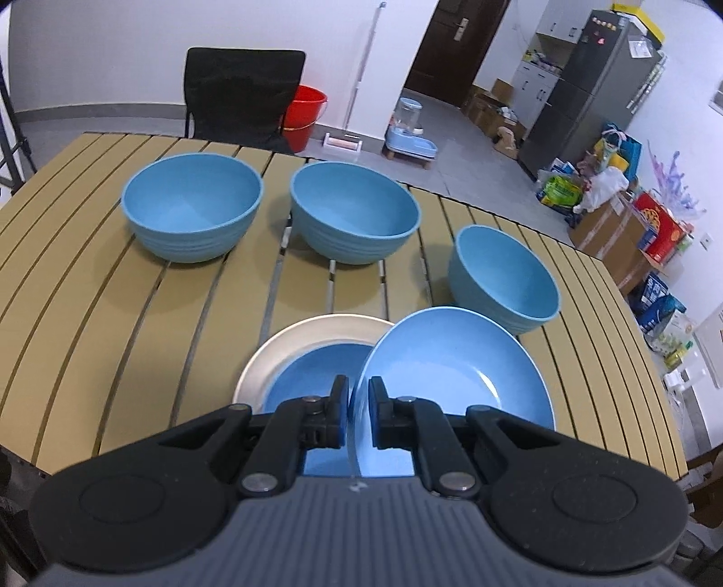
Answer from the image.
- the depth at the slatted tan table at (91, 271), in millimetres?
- Its depth is about 274 mm.
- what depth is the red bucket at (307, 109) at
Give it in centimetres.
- 133.9 cm, roughly.
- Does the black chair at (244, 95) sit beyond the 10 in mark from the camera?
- Yes.
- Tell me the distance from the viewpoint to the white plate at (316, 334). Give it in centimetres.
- The white plate at (316, 334) sits about 28.9 cm away.
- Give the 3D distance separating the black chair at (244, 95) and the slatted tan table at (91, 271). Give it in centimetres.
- Roughly 79.5 cm.
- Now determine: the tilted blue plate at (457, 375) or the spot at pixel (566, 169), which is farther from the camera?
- Looks like the spot at pixel (566, 169).
